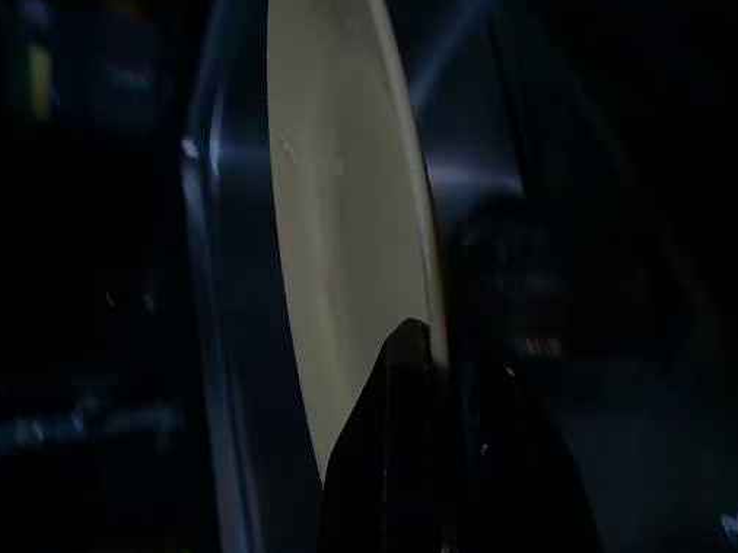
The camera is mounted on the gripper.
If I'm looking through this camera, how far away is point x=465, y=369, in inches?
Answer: 3.1 in
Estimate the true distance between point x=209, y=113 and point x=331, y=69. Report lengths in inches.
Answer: 15.2 in
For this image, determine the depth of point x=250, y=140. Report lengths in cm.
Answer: 54.3 cm
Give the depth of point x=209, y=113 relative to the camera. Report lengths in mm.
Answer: 530 mm
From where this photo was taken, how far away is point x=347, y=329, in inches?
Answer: 8.1 in
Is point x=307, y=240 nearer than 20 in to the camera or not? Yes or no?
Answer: yes
